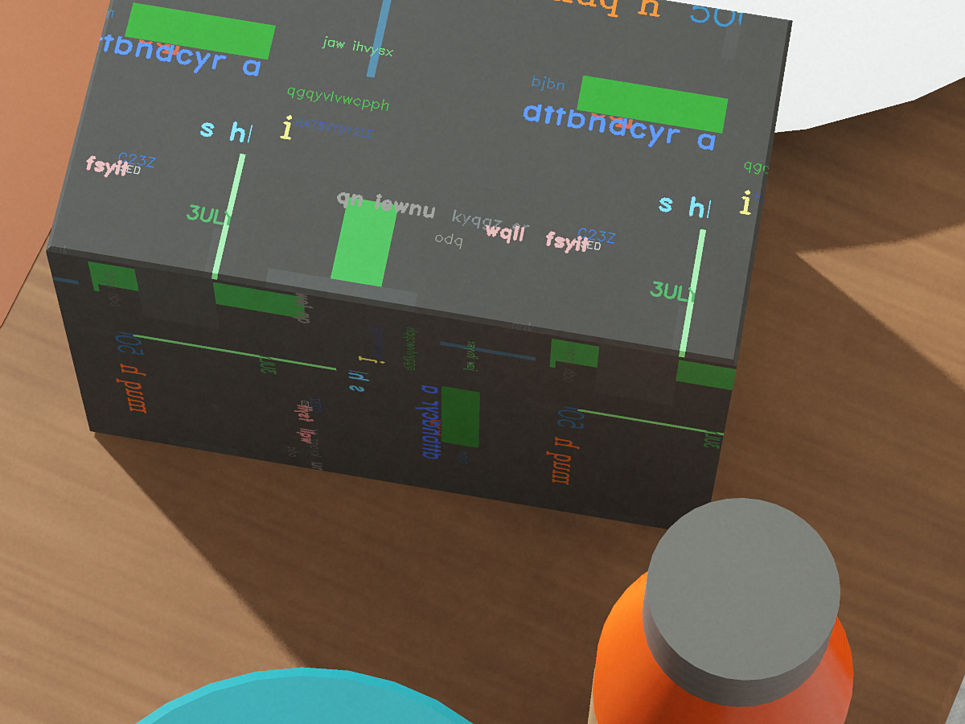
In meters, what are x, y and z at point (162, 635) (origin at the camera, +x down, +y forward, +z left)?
(0.053, 0.657, 0.062)

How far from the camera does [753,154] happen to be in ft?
1.992

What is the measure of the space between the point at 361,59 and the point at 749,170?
0.073m

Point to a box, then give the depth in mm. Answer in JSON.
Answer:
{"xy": [424, 239], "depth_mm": 600}

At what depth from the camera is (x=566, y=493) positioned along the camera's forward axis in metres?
0.658

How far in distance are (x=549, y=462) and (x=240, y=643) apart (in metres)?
0.070

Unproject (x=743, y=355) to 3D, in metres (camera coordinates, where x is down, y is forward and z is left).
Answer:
(-0.001, 0.682, -0.052)

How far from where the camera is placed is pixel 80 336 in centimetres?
63.1

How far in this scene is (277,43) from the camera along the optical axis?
615 mm

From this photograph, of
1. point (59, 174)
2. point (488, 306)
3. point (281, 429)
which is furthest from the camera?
point (59, 174)

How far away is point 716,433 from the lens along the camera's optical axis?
619 millimetres

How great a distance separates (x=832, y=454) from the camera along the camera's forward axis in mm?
674

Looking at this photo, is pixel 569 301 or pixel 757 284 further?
pixel 757 284

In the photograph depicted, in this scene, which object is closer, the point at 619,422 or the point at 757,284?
the point at 619,422

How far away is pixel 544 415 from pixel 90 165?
3.74 inches

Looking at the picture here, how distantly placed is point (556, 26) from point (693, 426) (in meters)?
0.077

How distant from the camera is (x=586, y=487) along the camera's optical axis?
65.4 cm

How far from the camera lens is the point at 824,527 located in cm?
66.7
